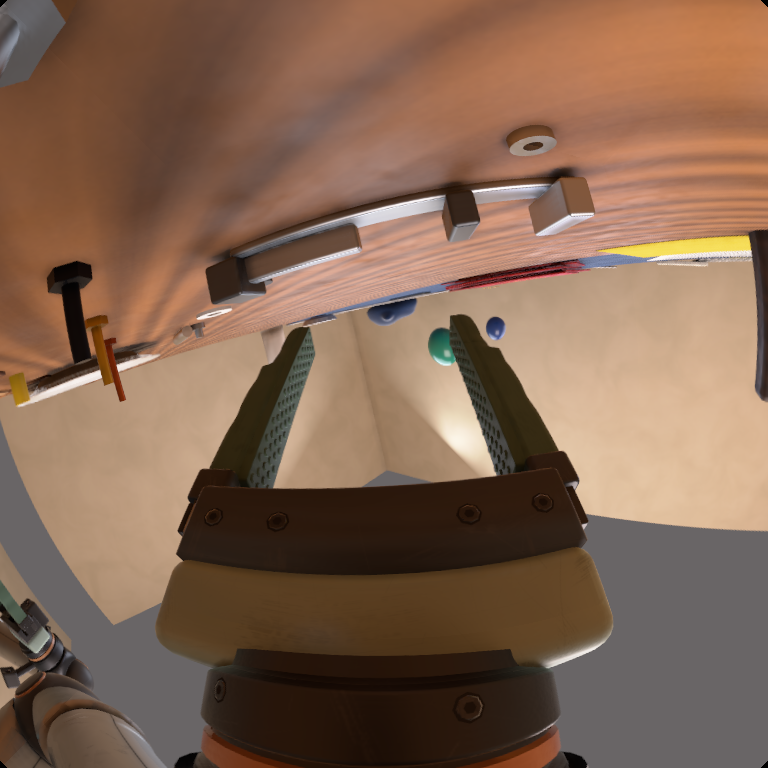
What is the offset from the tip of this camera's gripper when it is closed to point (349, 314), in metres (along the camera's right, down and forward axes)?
(-0.387, -0.757, 3.416)

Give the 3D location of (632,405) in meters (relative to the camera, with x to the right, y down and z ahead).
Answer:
(1.754, 0.152, 1.819)

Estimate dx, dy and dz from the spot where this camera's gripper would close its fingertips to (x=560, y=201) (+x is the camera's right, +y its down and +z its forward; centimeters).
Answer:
(7.6, -5.1, -5.9)

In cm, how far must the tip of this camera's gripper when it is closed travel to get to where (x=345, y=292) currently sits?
44.2

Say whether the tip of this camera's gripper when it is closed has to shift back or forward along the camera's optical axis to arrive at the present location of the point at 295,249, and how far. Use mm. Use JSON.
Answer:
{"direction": "back", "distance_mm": 27}

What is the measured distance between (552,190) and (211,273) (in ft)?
0.54

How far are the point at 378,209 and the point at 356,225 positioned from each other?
0.065 feet

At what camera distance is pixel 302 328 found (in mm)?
160

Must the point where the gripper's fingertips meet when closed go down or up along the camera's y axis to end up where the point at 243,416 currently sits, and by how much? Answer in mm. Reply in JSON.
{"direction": "down", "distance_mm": 37}

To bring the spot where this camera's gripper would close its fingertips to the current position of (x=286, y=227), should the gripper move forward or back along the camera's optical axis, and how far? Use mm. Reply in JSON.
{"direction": "back", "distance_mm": 34}

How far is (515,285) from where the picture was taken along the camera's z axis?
2212mm

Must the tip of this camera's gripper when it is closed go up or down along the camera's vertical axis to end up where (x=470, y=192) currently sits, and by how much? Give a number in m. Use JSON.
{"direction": "up", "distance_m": 0.052}

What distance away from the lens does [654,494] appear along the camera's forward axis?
1790 mm

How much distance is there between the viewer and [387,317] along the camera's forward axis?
2.06m

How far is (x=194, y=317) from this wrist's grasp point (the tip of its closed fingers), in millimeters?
283

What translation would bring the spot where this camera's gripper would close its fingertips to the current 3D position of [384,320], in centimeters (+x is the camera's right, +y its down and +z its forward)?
(0.5, -39.7, 196.2)

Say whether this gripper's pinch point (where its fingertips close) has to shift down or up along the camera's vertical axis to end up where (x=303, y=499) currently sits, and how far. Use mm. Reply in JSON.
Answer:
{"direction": "down", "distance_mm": 49}

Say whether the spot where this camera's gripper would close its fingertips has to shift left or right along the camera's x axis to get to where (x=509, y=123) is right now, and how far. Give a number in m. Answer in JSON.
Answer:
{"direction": "right", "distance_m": 0.038}

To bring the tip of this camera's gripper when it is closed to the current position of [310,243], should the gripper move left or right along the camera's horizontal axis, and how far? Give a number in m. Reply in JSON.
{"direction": "left", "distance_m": 0.032}
